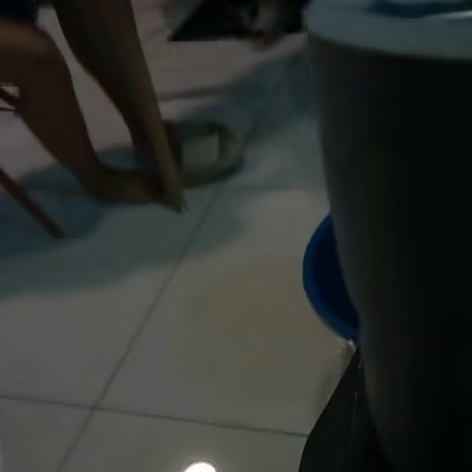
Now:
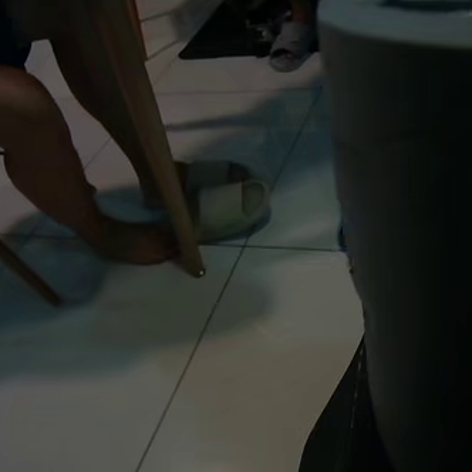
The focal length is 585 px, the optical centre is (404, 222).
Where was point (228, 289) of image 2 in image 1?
[205, 220]
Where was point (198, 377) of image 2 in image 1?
[178, 286]
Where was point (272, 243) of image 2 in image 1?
[244, 185]
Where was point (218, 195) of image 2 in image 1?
[198, 144]
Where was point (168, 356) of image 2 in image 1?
[153, 271]
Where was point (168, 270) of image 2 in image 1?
[155, 208]
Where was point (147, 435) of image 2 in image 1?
[134, 330]
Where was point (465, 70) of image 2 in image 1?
on the gripper
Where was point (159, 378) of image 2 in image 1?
[146, 288]
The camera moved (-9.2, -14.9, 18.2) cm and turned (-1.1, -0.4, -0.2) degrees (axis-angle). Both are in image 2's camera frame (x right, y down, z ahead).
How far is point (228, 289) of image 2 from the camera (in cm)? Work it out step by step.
Same point in image 1: (205, 220)
Lens distortion: small
With the camera's turn undone = (205, 220) rotated by (1.1, 0.4, 0.2) degrees = (210, 208)
Shift in y = 208 - 289 = -81 px
Pixels from centre = 208 - 222 = -14 px
Depth = (focal length * move down - pixels from centre * move ahead) / shift = (585 * (-14.9) - (-14) * 18.2) / (-81) = (-8716.5 - (-254.8)) / (-81) = -8461.7 / (-81) = 104.5 cm
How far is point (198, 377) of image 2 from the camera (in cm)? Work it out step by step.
Same point in image 1: (178, 286)
Lens distortion: small
With the camera's turn undone = (178, 286) rotated by (1.1, 0.4, 0.2) degrees = (183, 274)
Shift in y = 274 - 377 = -103 px
Pixels from centre = 274 - 222 = 52 px
Depth = (focal length * move down - pixels from centre * move ahead) / shift = (585 * (-14.9) - 52 * 18.2) / (-103) = (-8716.5 - 946.4) / (-103) = -9662.9 / (-103) = 93.8 cm
